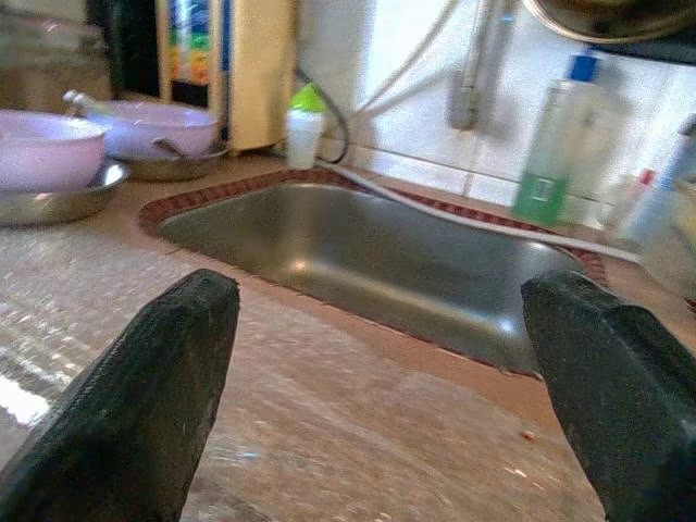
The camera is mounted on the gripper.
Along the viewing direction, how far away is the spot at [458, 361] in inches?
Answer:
10.0 in
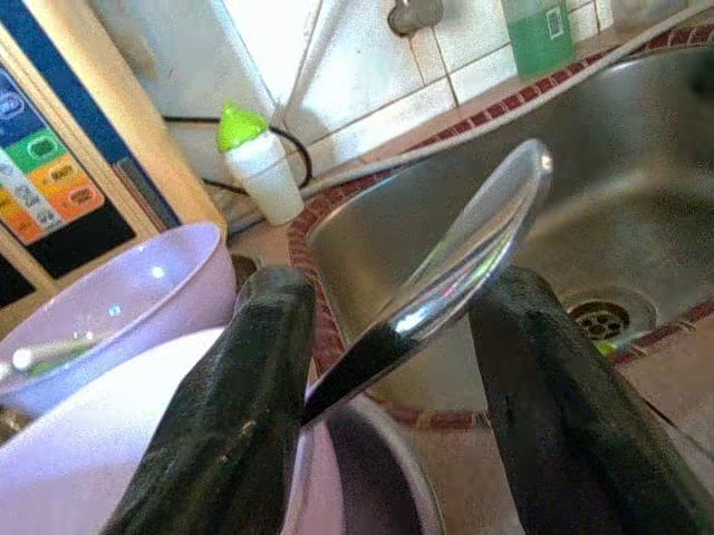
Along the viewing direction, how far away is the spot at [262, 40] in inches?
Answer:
18.0 in
